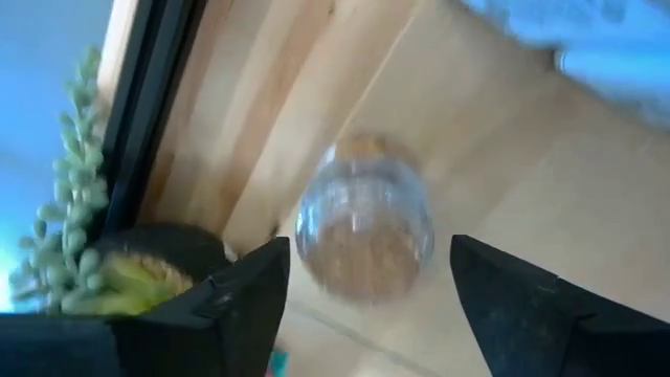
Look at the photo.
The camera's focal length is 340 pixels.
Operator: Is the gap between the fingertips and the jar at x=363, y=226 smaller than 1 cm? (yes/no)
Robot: No.
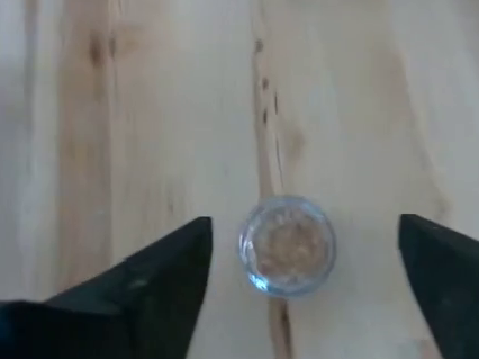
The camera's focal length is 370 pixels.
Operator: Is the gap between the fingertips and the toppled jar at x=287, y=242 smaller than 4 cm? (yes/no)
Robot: No.
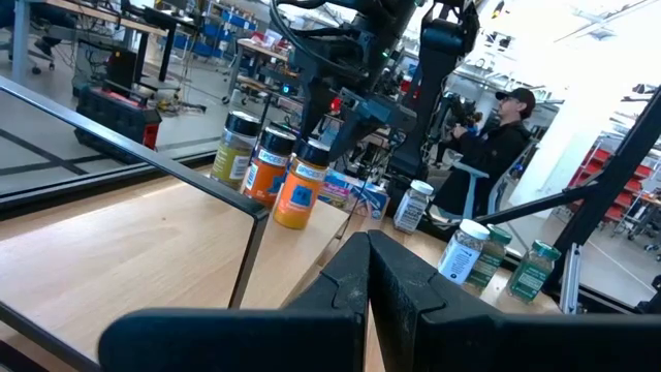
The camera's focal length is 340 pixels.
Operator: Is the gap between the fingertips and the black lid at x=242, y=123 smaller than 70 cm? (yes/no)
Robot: Yes.
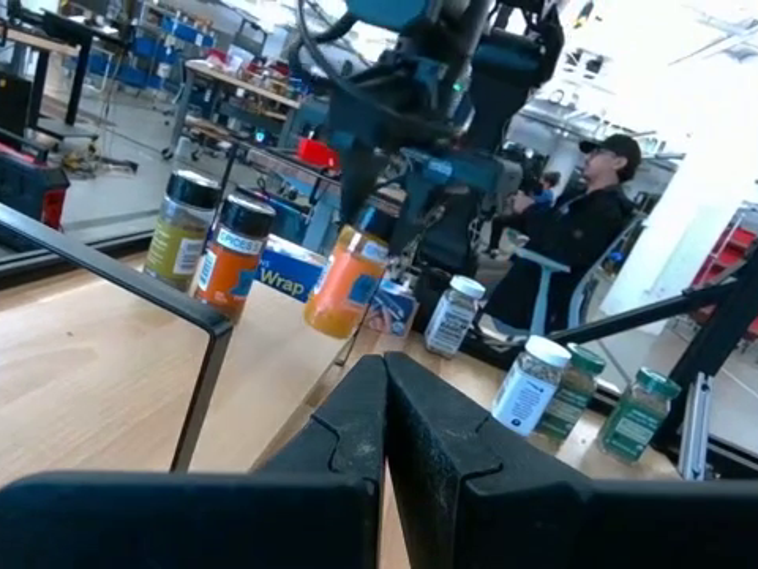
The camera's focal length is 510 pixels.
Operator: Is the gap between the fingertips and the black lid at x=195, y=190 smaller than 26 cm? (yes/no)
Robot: No.
